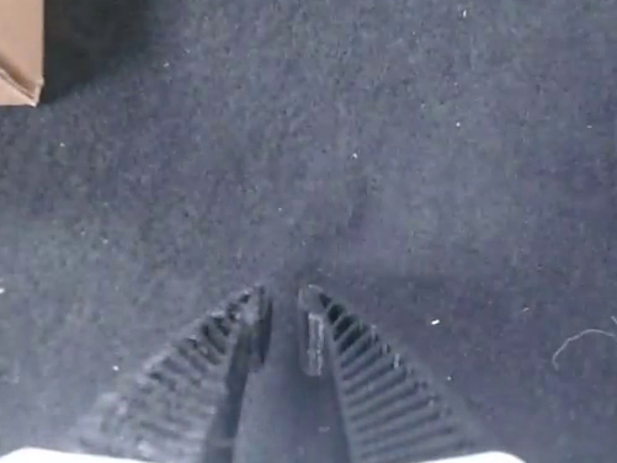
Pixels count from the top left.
Relative to the camera, point (x=344, y=30) sits at a depth of 0.152 m.
Taking depth into account, point (x=432, y=24) and point (x=483, y=282) are 0.073 m apart.
The distance from the camera to point (x=3, y=217) is 0.138 m.
The distance from the camera to point (x=426, y=88) comes out to 0.152 m.
The straight-line distance between point (x=3, y=217) and point (x=426, y=88) is 0.114 m.
